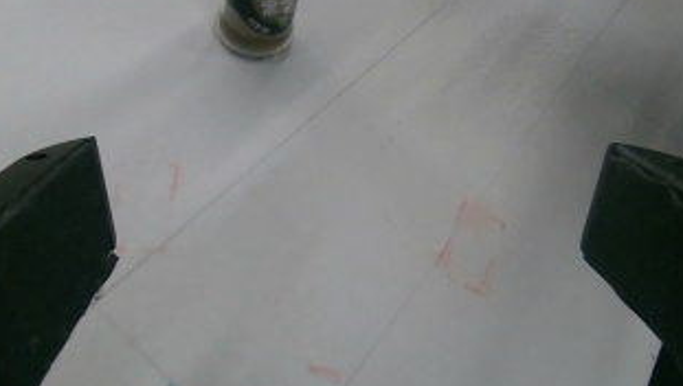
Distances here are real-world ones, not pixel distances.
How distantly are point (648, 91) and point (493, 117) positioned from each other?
0.449 ft

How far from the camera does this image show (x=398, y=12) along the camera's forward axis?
0.995 feet

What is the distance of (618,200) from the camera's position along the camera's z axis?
0.079m

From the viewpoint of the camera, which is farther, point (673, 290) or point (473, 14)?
point (473, 14)

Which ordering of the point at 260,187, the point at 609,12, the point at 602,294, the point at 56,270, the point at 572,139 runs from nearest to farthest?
the point at 56,270
the point at 260,187
the point at 602,294
the point at 572,139
the point at 609,12

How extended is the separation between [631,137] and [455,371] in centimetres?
20.3

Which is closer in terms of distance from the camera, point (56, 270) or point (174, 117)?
point (56, 270)

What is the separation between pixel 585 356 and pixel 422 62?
177 millimetres

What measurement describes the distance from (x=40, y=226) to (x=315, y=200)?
0.526ft

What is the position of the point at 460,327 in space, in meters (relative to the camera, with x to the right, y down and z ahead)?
(0.051, 0.059, 0.209)

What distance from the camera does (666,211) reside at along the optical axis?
0.236 ft

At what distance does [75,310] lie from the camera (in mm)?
69

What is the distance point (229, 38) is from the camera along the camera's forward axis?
242 millimetres

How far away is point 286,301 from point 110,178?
91 millimetres

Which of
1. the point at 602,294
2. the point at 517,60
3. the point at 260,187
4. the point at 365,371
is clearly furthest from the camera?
the point at 517,60

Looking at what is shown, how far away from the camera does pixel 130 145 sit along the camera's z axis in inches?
8.21

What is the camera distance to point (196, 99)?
0.755 feet

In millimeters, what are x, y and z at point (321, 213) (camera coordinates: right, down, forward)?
(-9, 10, 218)

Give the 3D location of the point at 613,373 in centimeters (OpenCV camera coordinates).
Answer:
(12.3, 8.2, 21.9)

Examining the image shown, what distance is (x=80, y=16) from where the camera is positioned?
23.5cm

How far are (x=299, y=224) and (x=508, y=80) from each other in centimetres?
17.1

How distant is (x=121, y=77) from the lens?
22.5 centimetres
